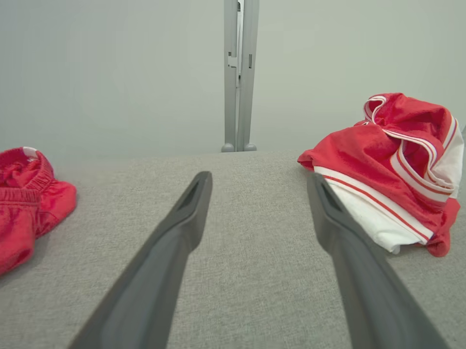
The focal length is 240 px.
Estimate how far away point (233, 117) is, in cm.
70.8
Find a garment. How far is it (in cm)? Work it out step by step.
Location: (389, 164)
Edges: (359, 121), (454, 222)
Size in the image = sqrt((454 - 359)**2 + (222 - 121)**2) = 139 px
Actual size ~ 15.4 cm
Depth = focal length * actual size / size in the image = 240 * 15.4 / 139 = 26.6 cm
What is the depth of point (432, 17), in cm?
69.1
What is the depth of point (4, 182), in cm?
25.7
